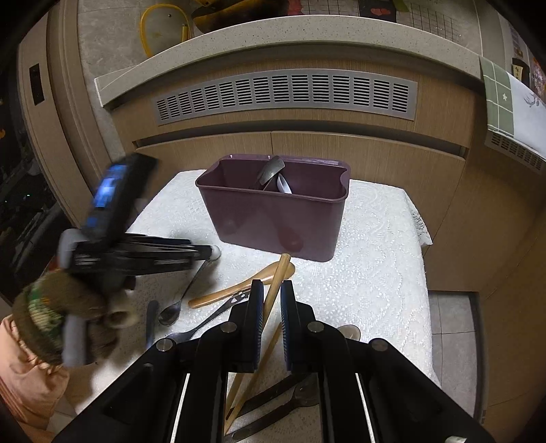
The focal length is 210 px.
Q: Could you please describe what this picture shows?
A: A white-covered table holds scattered kitchen utensils and a purple bin with a few more inside, while a blurred black handheld device is held at the left and black gripper fingers reach in from the bottom.
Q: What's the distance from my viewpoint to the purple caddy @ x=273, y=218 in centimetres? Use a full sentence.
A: As far as I can tell, the purple caddy @ x=273, y=218 is 24.3 centimeters from the camera.
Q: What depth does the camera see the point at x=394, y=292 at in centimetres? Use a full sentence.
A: The point at x=394, y=292 appears at a camera distance of 22.4 centimeters.
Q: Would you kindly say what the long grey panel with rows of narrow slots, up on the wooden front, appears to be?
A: It appears to be a ventilation grille.
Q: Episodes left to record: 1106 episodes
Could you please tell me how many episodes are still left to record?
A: There are 1106 episodes left to record.
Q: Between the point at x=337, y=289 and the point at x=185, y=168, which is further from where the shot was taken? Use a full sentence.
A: Given the point at x=185, y=168 and the point at x=337, y=289, the farther one from the lens is the point at x=185, y=168.
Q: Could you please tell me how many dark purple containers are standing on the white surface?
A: Just one.
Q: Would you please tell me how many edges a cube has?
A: A cube has 12 edges.
